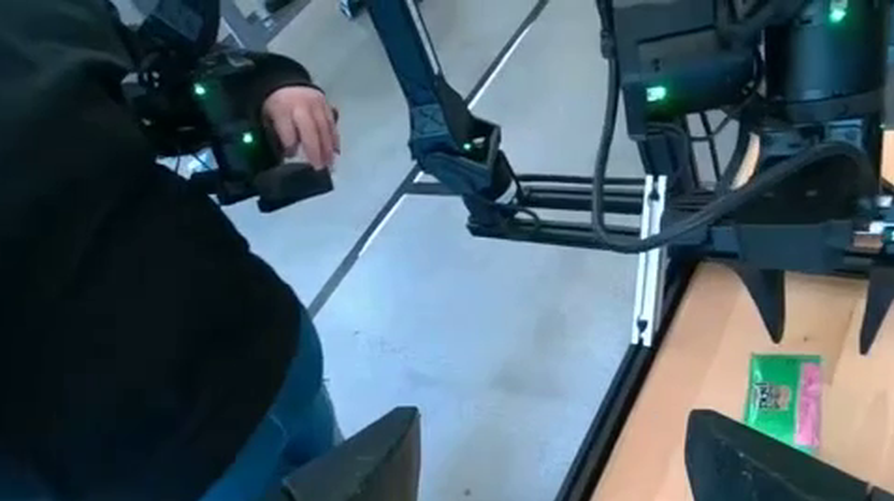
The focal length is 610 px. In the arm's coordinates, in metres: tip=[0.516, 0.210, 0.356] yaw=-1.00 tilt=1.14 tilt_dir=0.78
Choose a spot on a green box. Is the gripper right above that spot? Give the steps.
Green box: at (782, 400)
Where the gripper would land: below the image
Gap right in the image ≈ 0.060 m
Gap up in the image ≈ 0.146 m
Image right, in the arm's axes = (cos(yaw), sin(yaw)) = (cos(-1.00), sin(-1.00)) = (0.540, -0.841)
Image up, in the arm's axes = (-sin(yaw), cos(yaw)) = (0.841, 0.540)
Move = gap right × image right + gap up × image up = 0.060 × (0.540, -0.841) + 0.146 × (0.841, 0.540) = (0.155, 0.028) m
Goal = tip + move = (0.516, 0.210) + (0.155, 0.028) = (0.671, 0.238) m
Length of the move = √(0.155² + 0.028²) = 0.158 m
Lined up (within 0.02 m)? 0.158 ≥ 0.02, so no
